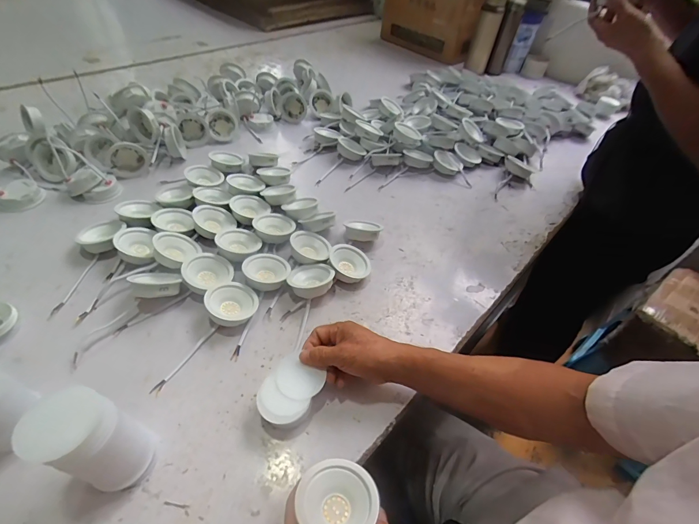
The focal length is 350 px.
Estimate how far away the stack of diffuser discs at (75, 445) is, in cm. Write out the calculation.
Edges: (24, 413), (150, 462)
Real span ≈ 12.8 cm
Apparent span = √((150 - 24)² + (462 - 413)²) = 135 px
Distance = focal length · real span / apparent span = 350 · 12.8 / 135 = 33.2 cm
